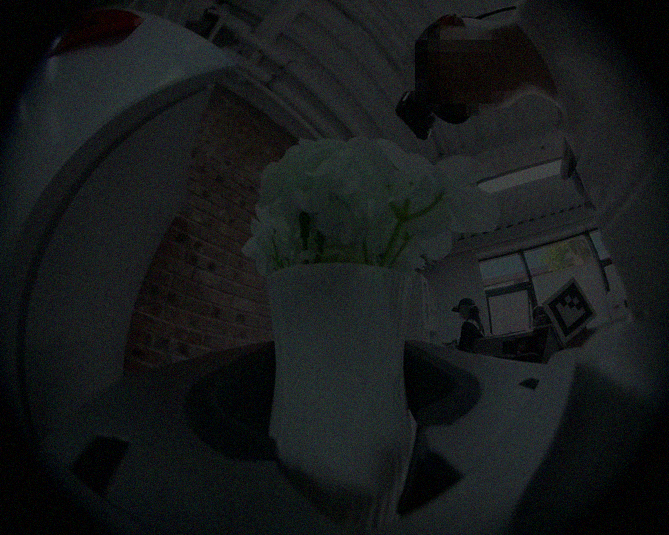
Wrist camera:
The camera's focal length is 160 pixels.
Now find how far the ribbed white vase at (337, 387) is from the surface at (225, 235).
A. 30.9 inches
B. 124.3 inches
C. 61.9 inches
A
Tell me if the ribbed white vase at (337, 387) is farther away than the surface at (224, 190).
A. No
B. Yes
A
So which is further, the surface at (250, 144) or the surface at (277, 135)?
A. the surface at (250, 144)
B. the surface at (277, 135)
B
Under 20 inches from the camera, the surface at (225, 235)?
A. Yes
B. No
B
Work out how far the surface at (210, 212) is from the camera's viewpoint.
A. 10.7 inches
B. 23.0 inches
B
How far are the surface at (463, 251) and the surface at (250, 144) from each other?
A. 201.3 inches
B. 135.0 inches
B
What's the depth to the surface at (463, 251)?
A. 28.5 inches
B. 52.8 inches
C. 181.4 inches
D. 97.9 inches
D
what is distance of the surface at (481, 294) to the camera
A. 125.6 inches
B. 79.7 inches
B
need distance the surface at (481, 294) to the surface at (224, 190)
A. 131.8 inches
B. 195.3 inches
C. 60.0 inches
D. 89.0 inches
A
